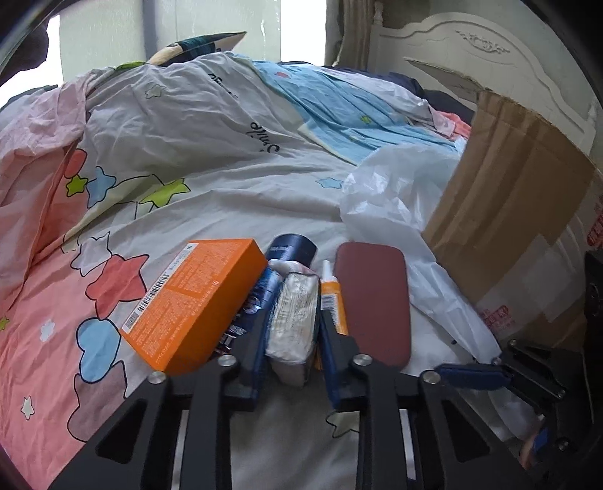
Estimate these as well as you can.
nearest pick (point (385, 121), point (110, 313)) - Point (110, 313)
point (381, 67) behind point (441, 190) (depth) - 30.6 in
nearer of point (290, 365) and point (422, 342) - Point (290, 365)
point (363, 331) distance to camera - 5.6 in
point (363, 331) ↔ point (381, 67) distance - 65.0 in
